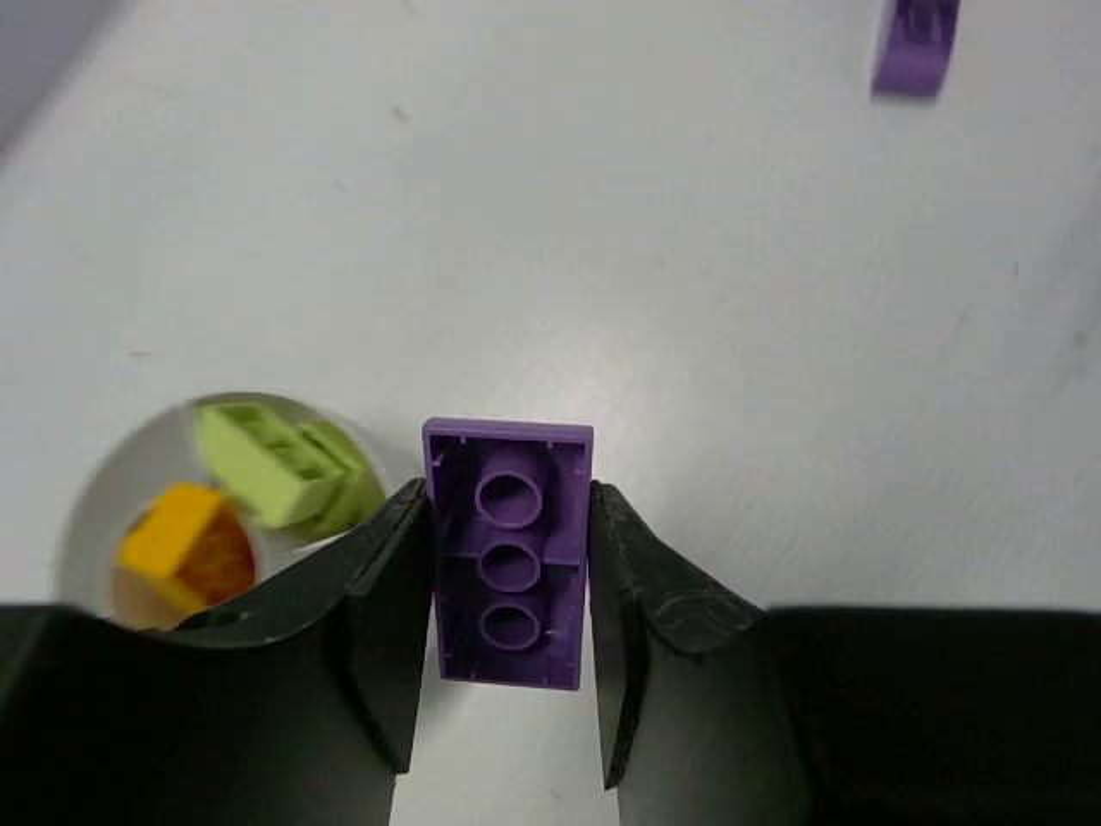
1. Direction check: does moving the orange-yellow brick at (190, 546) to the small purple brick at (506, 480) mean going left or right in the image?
right
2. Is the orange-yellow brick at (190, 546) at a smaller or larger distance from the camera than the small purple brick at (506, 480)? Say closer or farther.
farther
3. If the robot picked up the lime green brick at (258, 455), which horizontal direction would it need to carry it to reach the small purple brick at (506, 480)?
right
